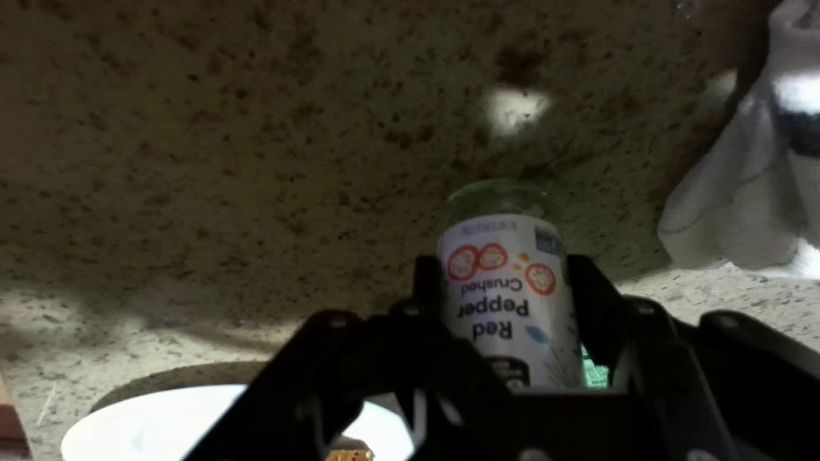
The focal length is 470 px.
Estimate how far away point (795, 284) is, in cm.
25.8
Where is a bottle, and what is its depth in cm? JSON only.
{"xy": [508, 311], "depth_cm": 13.3}
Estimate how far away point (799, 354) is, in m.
0.105
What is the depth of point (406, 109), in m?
0.155
